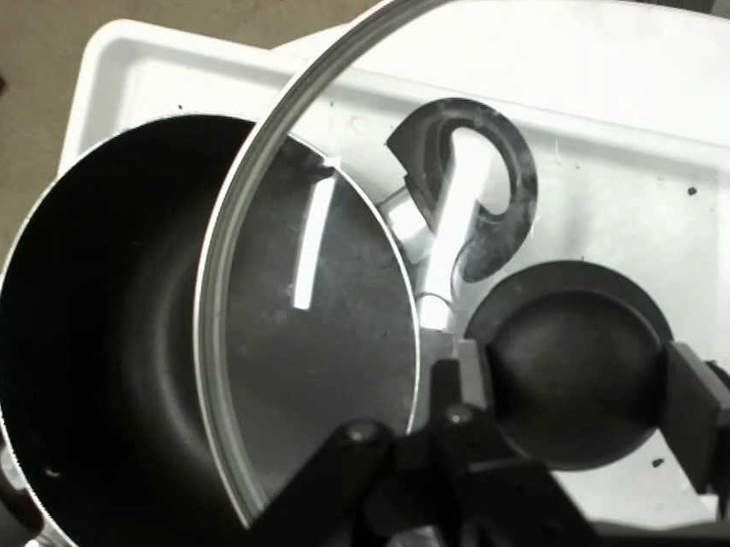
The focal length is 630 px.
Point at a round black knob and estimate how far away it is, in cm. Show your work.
Pixel: (573, 366)
Edges: (544, 262), (614, 462)
Span in pixels = sqrt((614 - 544)^2 + (462 - 262)^2) = 212 px
Physical span ≈ 5.7 cm
Depth = focal length * physical span / span in pixels = 630 * 5.7 / 212 = 16.9 cm
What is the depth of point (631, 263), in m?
0.369
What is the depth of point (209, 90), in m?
0.431
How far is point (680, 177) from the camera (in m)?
0.361
